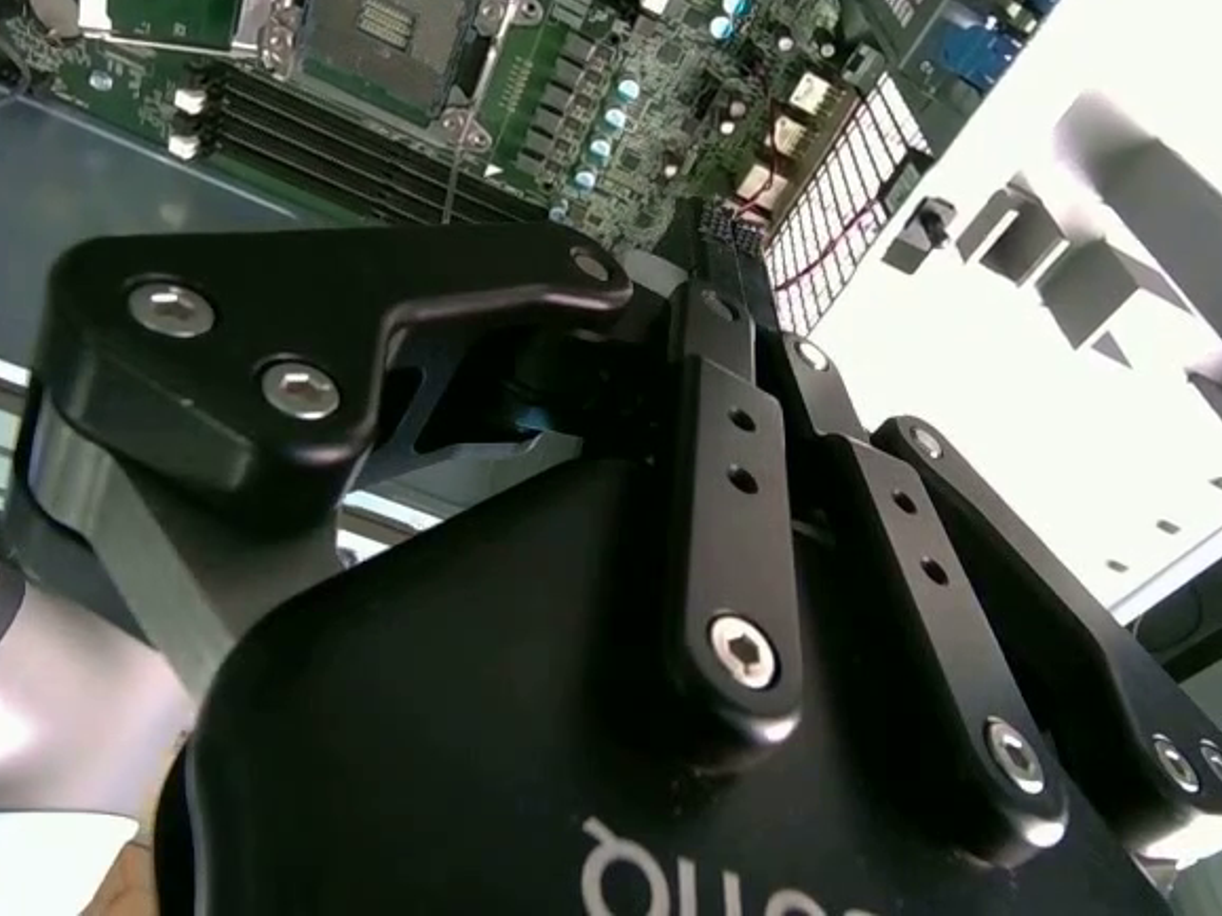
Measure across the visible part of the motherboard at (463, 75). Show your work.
Actual span ~ 31.9 cm
Opposite edges: (32, 75), (841, 75)
Span in pixels = 841 - 32 = 809 px
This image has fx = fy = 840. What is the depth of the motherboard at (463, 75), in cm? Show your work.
Depth = focal length * actual span / span in pixels = 840 * 31.9 / 809 = 33.1 cm
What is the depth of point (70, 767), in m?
0.394
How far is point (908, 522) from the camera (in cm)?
9.8
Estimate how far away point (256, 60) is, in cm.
32.3
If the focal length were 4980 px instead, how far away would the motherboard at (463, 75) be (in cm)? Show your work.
Depth = focal length * actual span / span in pixels = 4980 * 31.9 / 809 = 196.4 cm
